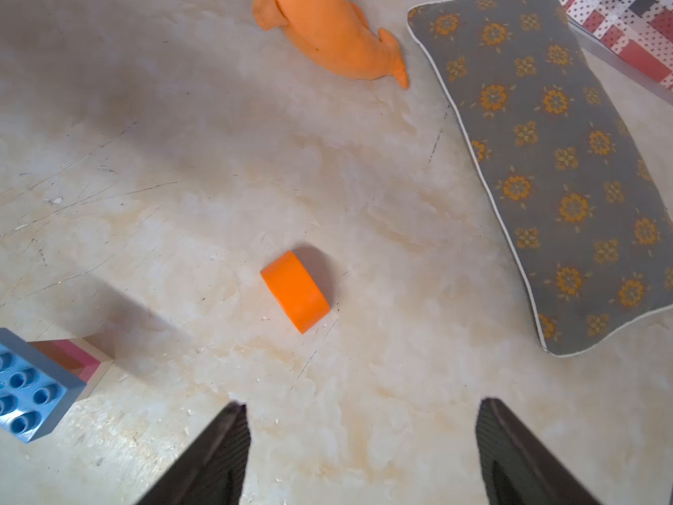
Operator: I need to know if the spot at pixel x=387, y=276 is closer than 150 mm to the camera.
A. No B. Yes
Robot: A. No
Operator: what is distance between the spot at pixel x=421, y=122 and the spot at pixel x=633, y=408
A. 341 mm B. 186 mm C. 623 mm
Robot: A. 341 mm
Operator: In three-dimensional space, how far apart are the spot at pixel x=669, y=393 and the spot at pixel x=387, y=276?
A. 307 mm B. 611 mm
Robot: A. 307 mm
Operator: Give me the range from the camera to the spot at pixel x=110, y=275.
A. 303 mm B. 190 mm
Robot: A. 303 mm
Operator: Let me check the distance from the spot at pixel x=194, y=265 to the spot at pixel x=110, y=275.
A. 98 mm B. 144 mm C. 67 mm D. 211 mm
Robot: C. 67 mm
